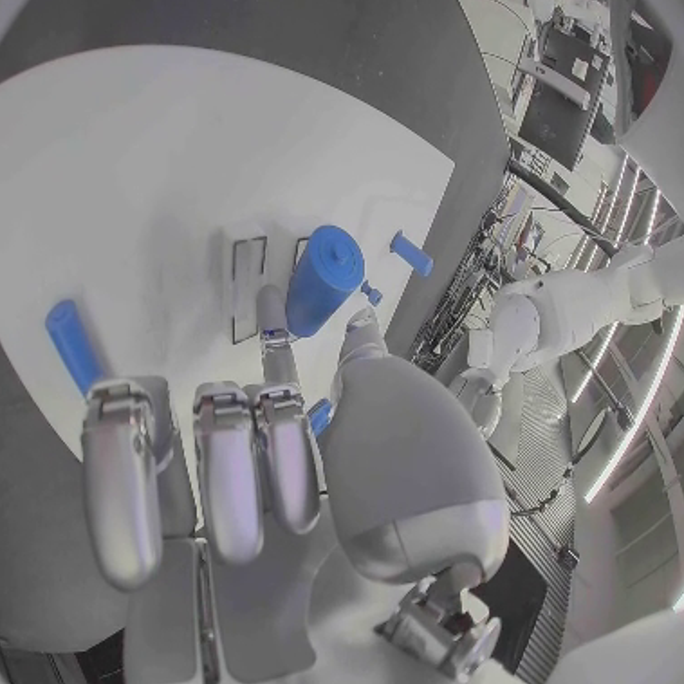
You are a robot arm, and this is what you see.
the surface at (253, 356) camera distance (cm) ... 17.5
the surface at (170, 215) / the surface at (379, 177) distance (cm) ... 14.8
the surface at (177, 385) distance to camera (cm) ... 13.0
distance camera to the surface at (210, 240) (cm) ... 10.4
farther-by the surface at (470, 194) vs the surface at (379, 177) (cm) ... 19.5
